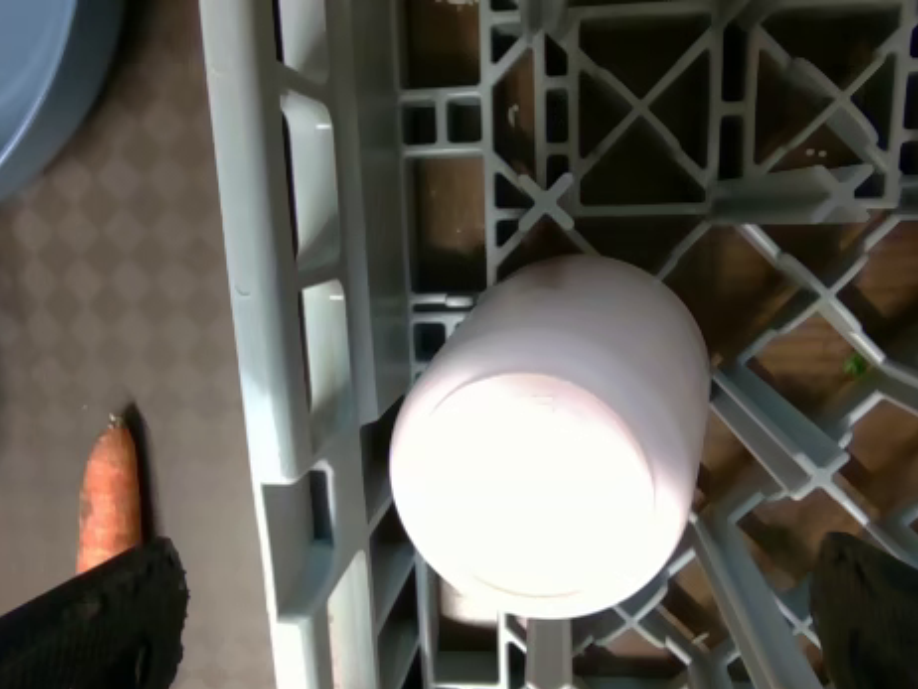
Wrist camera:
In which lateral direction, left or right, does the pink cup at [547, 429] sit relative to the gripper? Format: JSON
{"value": "right"}
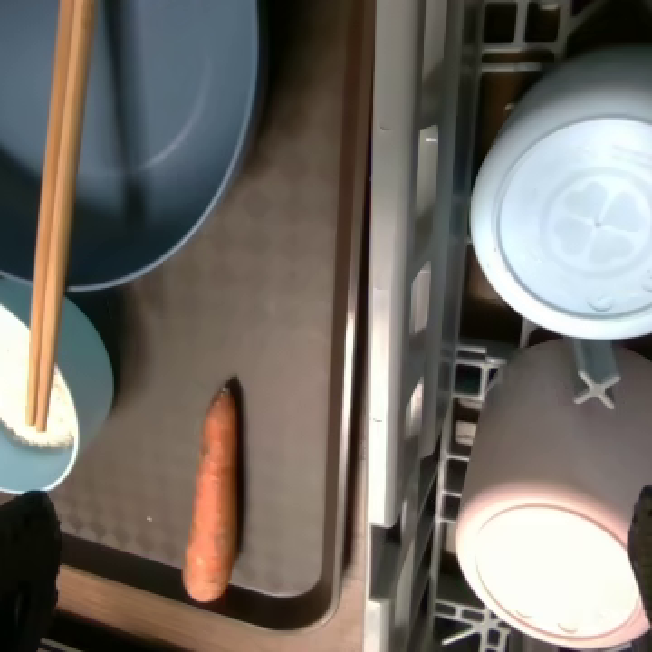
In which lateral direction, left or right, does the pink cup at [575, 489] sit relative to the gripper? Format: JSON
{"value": "right"}
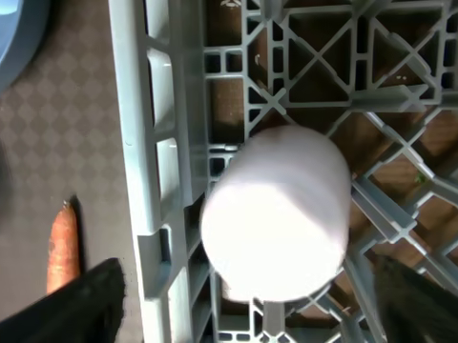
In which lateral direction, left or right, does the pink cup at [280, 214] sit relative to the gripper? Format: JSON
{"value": "right"}
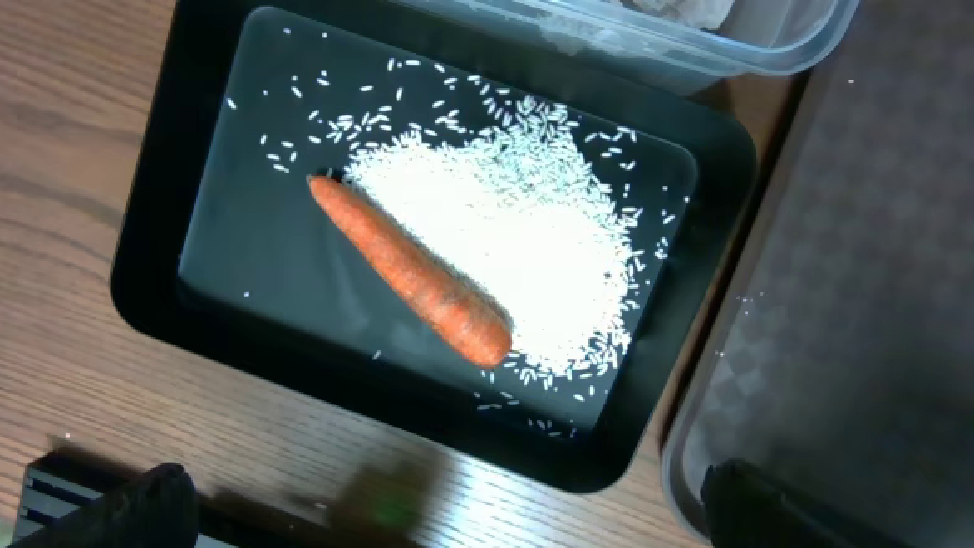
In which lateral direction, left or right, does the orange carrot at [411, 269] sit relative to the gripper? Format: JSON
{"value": "left"}
